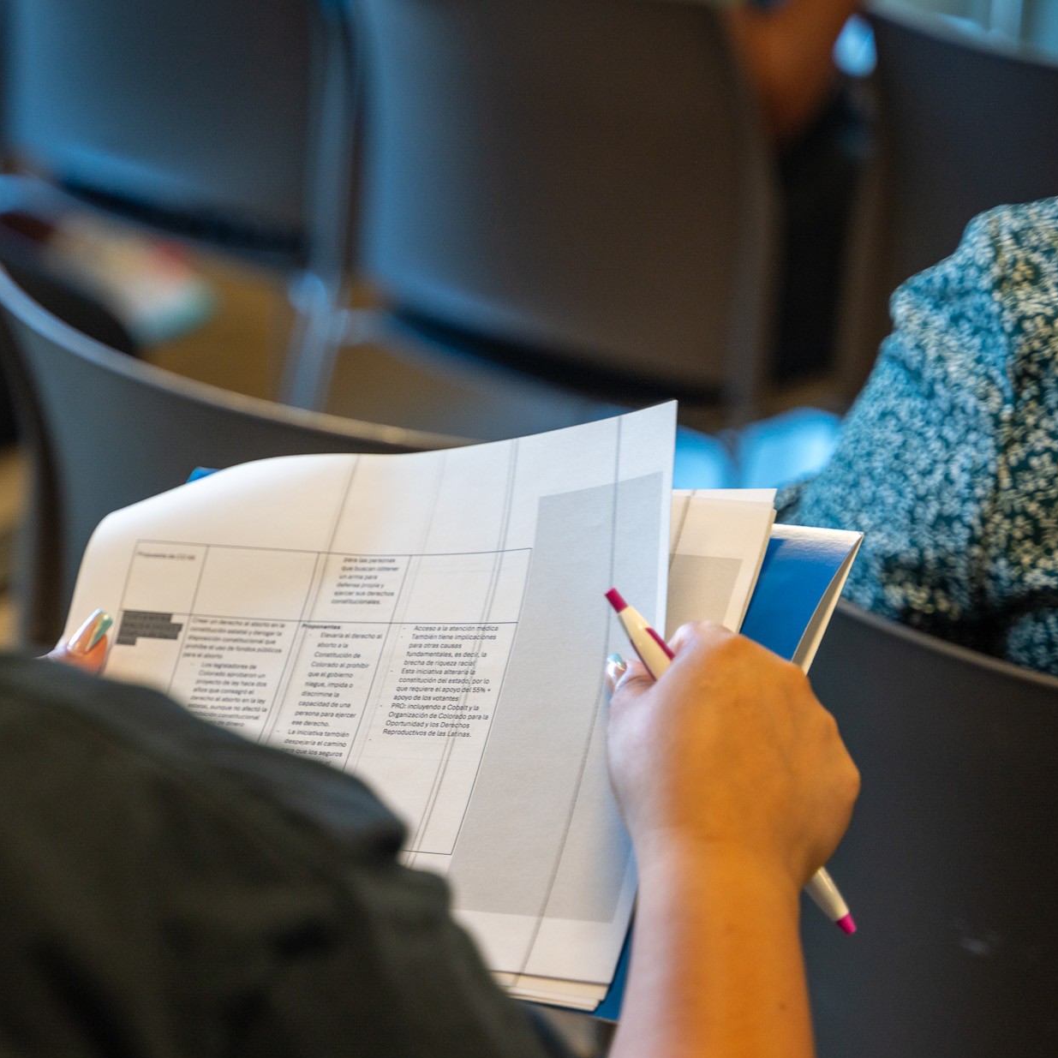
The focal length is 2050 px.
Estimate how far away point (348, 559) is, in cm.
80.9
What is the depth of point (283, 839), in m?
0.53
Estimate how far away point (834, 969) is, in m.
0.85
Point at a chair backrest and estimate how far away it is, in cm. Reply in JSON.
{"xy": [131, 442], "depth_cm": 101.8}
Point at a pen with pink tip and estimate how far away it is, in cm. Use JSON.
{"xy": [655, 668], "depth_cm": 71.2}
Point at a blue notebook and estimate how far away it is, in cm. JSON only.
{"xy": [780, 628], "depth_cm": 74.2}
